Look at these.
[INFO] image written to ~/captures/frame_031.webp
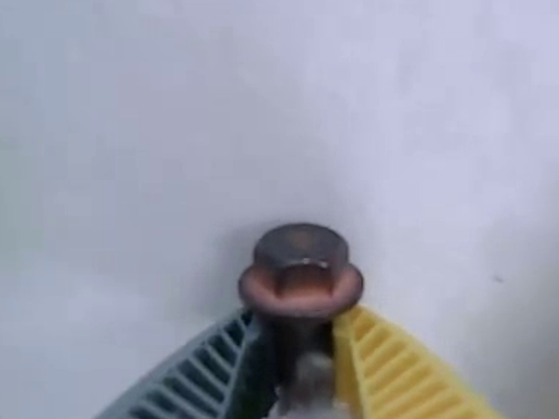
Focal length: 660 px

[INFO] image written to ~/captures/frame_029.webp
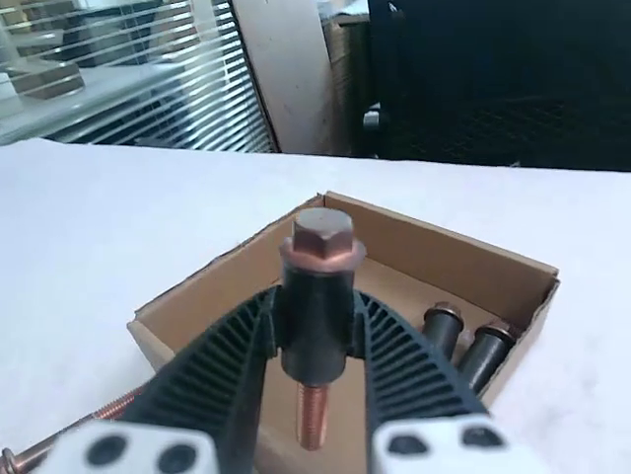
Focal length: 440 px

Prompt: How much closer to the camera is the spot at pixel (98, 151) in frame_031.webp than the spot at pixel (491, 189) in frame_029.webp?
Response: 0.289 meters

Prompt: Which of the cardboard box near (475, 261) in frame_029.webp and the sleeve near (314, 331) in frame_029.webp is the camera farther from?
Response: the cardboard box

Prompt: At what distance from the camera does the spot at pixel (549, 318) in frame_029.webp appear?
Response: 0.263 meters

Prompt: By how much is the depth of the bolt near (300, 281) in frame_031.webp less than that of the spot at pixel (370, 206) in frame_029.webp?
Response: 0.188 meters

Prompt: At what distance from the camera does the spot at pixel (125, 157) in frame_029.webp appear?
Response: 0.566 meters

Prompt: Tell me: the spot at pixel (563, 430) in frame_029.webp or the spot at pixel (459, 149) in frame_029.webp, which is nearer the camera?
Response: the spot at pixel (563, 430) in frame_029.webp

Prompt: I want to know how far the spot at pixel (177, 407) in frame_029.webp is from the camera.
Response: 0.086 meters

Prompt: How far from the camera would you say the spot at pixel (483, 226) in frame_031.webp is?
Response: 0.113 meters

